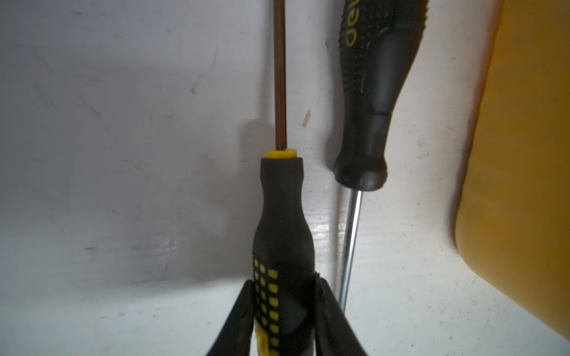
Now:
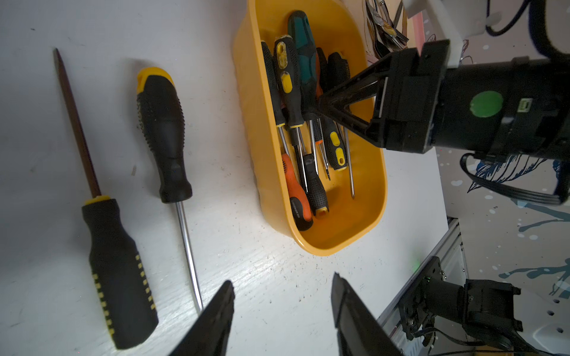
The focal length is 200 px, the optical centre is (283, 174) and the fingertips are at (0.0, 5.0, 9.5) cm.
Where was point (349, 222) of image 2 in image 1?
out of view
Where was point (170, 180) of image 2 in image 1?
[362, 153]
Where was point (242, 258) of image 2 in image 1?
[400, 283]
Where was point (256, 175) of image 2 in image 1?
[469, 167]
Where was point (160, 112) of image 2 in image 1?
[400, 9]
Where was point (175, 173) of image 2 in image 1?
[374, 142]
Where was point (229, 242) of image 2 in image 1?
[392, 256]
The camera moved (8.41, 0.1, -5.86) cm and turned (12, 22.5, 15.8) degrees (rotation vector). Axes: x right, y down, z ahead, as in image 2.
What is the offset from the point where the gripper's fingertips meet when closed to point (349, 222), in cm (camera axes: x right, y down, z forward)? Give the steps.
Same point in image 1: out of view, so can't triangulate
Depth ≈ 23.9 cm
Right of the camera ≈ 7.8 cm
Down from the camera ≈ 5.4 cm
From the fingertips = (right, down, depth) - fingertips = (7.8, 5.4, 23.9) - (0.0, 5.0, 9.5) = (7.8, 0.4, 14.4) cm
Between the fingers? no
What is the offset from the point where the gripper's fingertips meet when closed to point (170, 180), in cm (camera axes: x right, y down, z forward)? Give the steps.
Same point in image 1: (362, 153)
Lens distortion: small
Corrected for the turn = (362, 153) rotated by (-12, -22.5, -15.8) degrees = (278, 186)
Parallax in x = 278 - 170 = 108 px
Pixels from centre = 278 - 283 = -5 px
Depth = (focal length · move right - pixels from centre · move ahead) / parallax = (200 · 8.41 - (-5) · (-5.86)) / 108 = (1682 - 29.3) / 108 = 1652.7 / 108 = 15.3 cm
Right of the camera = (x - centre x) · depth / focal length = (170 - 283) · 15.3 / 200 = -8.6 cm
Down from the camera = (y - centre y) · depth / focal length = (180 - 174) · 15.3 / 200 = 0.5 cm
From the fingertips = (right, down, depth) - fingertips = (-8.6, 0.5, 15.3) - (0.0, 5.0, 9.5) = (-8.6, -4.5, 5.8) cm
Between the fingers? no
